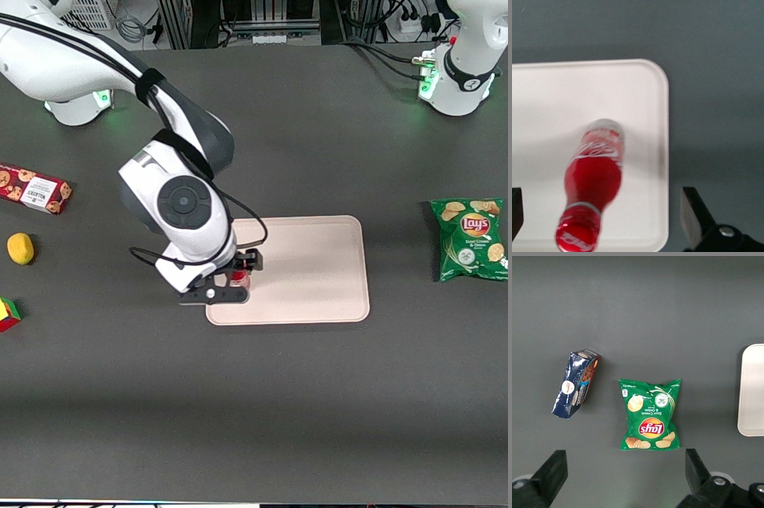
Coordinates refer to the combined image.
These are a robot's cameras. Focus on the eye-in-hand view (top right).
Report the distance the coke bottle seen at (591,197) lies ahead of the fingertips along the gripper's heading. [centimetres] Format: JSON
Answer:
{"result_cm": 1.7}
